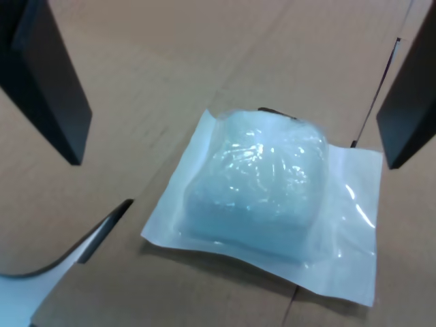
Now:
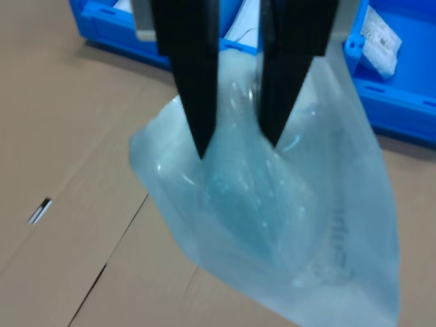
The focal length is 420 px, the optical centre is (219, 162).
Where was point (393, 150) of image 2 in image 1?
out of view
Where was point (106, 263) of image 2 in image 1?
[397, 39]
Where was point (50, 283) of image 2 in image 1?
[330, 50]
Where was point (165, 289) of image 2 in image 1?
out of view
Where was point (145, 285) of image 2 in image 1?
out of view
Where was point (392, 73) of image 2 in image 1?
out of view
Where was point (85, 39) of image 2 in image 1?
out of view
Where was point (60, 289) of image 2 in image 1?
[346, 57]
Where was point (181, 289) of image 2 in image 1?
out of view
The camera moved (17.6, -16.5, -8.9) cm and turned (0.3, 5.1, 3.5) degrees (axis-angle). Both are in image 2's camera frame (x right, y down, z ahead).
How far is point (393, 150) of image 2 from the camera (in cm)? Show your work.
Same point in image 1: out of view, so can't triangulate
Depth by eye ~ 46.6 cm
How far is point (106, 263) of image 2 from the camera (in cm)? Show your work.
Same point in image 1: (397, 39)
Lens distortion: small
With the camera's turn undone = (397, 39) rotated by (-0.3, -5.1, -3.5) degrees = (347, 36)
Parallax in x = 347 - 106 = 241 px
Pixels from centre = 347 - 219 = 128 px
Depth = (focal length * move right - pixels from centre * move ahead) / parallax = (420 * 17.6 - 128 * (-8.9)) / 241 = (7392 - (-1139.2)) / 241 = 8531.2 / 241 = 35.4 cm
